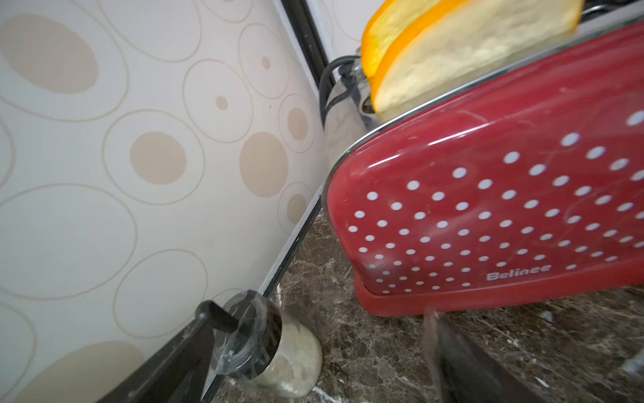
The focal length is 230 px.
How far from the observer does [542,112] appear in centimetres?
10.4

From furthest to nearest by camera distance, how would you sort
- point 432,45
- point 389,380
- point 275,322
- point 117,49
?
point 117,49 → point 389,380 → point 275,322 → point 432,45

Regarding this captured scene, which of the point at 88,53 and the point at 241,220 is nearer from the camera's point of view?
the point at 88,53

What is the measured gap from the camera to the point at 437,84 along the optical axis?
12.6 cm

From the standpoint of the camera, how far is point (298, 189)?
0.456 metres

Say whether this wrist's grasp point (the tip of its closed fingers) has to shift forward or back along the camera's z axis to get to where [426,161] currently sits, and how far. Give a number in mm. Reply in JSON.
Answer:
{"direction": "forward", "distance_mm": 28}

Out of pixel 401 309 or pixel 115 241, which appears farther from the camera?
pixel 115 241

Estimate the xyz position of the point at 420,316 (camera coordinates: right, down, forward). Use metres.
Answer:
(0.105, 0.112, 0.235)

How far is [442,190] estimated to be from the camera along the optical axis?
130mm

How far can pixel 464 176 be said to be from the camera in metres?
0.124

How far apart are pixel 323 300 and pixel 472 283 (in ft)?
0.559

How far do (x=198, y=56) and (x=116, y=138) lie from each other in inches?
5.52

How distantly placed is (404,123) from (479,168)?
1.78 inches

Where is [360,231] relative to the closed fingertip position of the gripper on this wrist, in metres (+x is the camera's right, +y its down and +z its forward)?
(0.029, -0.030, 0.066)

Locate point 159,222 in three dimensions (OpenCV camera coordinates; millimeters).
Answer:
(-197, 24, 277)

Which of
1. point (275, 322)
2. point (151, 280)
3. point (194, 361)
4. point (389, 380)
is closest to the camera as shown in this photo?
point (194, 361)

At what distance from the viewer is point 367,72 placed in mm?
171

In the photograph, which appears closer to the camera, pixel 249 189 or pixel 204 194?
pixel 204 194

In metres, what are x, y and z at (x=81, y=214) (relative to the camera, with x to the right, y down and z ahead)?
(-0.238, 0.012, 0.224)

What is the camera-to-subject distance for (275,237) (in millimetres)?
422

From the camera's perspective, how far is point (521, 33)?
109mm

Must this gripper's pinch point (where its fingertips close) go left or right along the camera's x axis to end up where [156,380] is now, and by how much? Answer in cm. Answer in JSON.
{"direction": "left", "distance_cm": 4.7}

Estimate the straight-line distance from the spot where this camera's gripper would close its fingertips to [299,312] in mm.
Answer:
219

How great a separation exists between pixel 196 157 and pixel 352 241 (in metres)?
0.249

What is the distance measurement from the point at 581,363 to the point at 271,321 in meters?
0.239

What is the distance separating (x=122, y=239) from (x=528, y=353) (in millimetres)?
404

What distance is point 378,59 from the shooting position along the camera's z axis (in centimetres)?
16.0
